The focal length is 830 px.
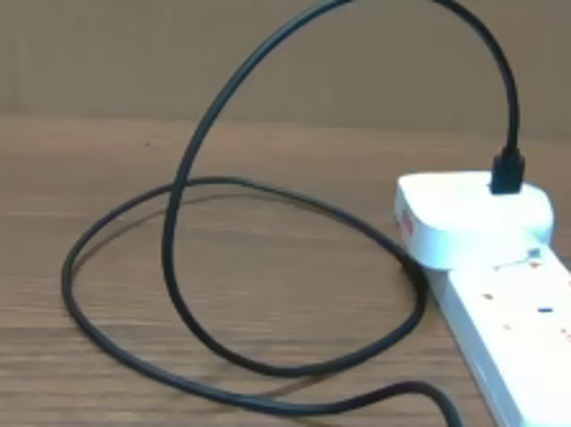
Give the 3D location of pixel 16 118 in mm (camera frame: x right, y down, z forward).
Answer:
(-204, -72, 607)

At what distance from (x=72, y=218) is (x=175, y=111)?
0.163m

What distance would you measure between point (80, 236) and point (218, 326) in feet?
0.370

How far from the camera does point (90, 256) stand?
17.79 inches

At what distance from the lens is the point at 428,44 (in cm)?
59.9

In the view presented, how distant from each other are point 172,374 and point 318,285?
10.4 cm

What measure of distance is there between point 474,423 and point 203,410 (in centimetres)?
11.3

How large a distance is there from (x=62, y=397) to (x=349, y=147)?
303 mm

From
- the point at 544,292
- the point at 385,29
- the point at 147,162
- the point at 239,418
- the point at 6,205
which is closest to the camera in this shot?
the point at 239,418

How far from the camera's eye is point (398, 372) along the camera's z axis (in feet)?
1.280

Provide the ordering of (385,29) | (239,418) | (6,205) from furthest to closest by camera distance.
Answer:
1. (385,29)
2. (6,205)
3. (239,418)

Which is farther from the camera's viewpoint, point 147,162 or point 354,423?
point 147,162

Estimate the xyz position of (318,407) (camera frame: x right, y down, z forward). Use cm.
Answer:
(1.2, 8.1, 36.1)

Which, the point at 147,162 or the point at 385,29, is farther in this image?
the point at 385,29

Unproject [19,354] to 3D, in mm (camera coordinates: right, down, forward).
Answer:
(-124, 65, 377)

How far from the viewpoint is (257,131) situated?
1.992 ft

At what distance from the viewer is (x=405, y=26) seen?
59.2cm

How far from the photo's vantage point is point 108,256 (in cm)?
45.3

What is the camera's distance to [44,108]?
24.34 inches

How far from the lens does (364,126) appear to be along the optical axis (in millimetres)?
627

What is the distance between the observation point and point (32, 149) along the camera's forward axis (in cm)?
56.1

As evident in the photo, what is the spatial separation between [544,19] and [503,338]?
298 mm

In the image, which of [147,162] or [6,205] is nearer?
[6,205]
